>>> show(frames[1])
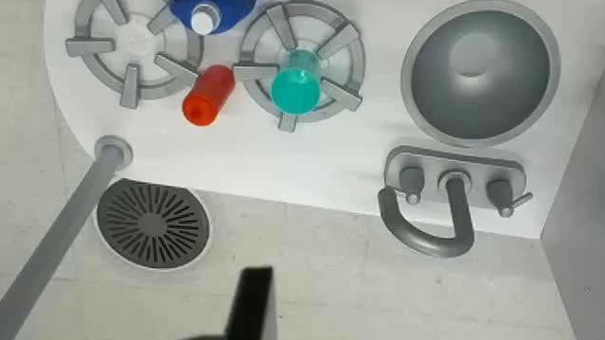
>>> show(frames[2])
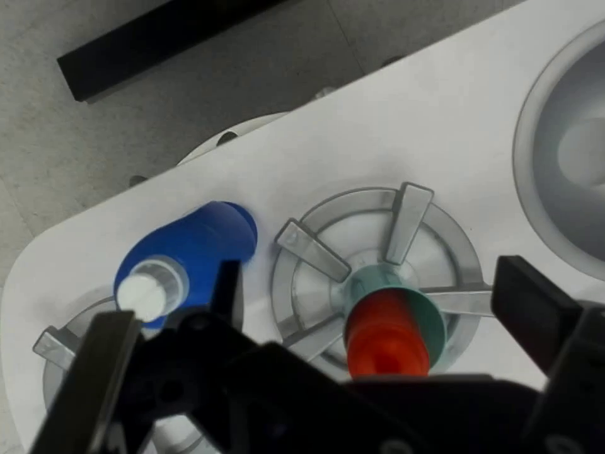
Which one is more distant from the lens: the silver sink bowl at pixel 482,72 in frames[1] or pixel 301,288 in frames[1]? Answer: pixel 301,288 in frames[1]
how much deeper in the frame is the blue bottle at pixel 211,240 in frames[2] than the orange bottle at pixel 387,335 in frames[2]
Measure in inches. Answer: 1.2
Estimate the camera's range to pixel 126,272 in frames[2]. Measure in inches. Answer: 7.9
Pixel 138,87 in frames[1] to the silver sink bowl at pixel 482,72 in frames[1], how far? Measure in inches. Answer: 14.3
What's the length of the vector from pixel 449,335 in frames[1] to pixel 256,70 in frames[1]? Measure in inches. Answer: 34.8
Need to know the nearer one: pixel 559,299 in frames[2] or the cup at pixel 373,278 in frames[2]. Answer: pixel 559,299 in frames[2]
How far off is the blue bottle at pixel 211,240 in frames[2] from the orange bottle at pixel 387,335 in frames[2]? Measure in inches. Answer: 3.6
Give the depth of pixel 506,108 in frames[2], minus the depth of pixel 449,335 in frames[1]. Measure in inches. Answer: -44.1
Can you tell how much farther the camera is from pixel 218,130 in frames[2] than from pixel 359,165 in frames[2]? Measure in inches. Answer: 18.3
